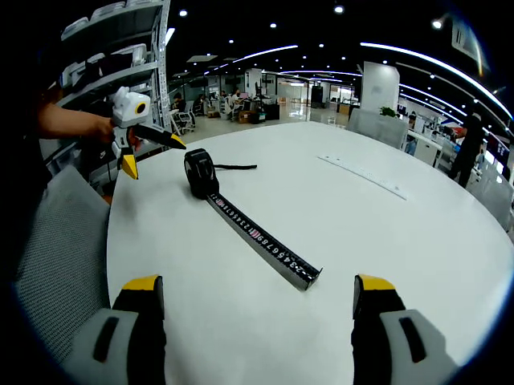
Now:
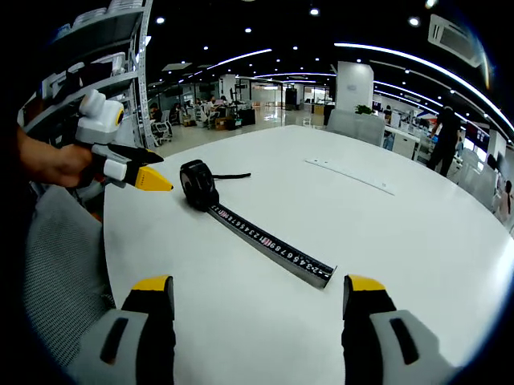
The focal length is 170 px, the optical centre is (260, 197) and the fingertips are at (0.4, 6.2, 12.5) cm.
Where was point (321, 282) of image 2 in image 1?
[303, 284]
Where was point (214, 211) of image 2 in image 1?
[212, 199]
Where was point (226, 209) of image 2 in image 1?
[223, 198]
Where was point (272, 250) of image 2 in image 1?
[259, 243]
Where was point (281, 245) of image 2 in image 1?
[269, 238]
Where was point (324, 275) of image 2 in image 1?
[307, 276]
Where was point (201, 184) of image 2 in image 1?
[200, 172]
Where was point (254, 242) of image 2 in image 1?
[244, 234]
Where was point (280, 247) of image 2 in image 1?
[267, 241]
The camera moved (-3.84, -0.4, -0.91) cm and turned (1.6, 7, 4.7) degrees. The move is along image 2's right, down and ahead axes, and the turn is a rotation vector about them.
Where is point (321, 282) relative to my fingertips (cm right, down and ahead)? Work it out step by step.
In image 1: (303, 284)
Lens distortion: too large to triangulate
Depth ≈ 17.7 cm
Right of the camera ≈ 7.4 cm
Down from the camera ≈ 10.2 cm
From the fingertips = (right, down, depth) − fingertips = (7.4, 10.2, 17.7) − (0.4, 6.2, 12.5) = (7.0, 4.0, 5.2) cm
Between the fingers? no
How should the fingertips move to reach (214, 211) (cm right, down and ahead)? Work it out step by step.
In image 1: (212, 199)
Lens distortion: small
Corrected for the turn = (212, 199) rotated by (-1.6, -7, -4.7) degrees = (189, 209)
Disparity in x = 189 − 214 = -25 px
Pixels from centre = 189 − 260 = -71 px
Depth = (focal length × move right − pixels from centre × move ahead) ÷ disparity = (170 × (-3.84) − (-71) × (-0.91)) ÷ (-25) = (-652.8 − 64.61) ÷ (-25) = -717.41 ÷ (-25) = 28.7 cm
Right of the camera = (x − centre x) × depth ÷ focal length = (214 − 260) × 28.7 ÷ 170 = -7.8 cm
Down from the camera = (y − centre y) × depth ÷ focal length = (211 − 197) × 28.7 ÷ 170 = 2.4 cm
From the fingertips = (right, down, depth) − fingertips = (-7.8, 2.4, 28.7) − (0.4, 6.2, 12.5) = (-8.2, -3.8, 16.2) cm
Between the fingers? no
